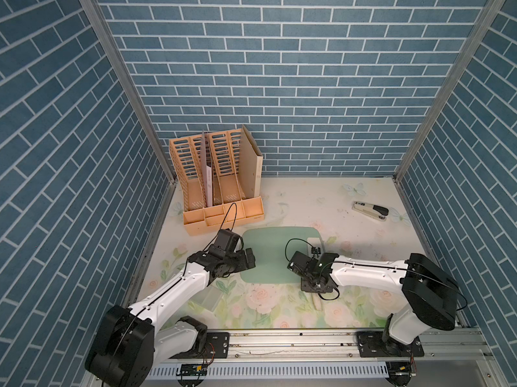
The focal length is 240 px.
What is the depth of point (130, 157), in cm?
92.5
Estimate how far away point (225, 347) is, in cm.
74.2
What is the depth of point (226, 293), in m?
0.857
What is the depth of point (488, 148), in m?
0.748
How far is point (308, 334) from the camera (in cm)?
79.0
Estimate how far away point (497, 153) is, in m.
0.714
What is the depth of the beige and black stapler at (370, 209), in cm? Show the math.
Actual span ≈ 14.8 cm
Endpoints: (353, 203), (386, 215)
Span in the image = sqrt((386 - 353)^2 + (215 - 203)^2) = 35 px
Distance = focal length * actual span / span in the image = 240 * 14.8 / 35 = 101.5 cm
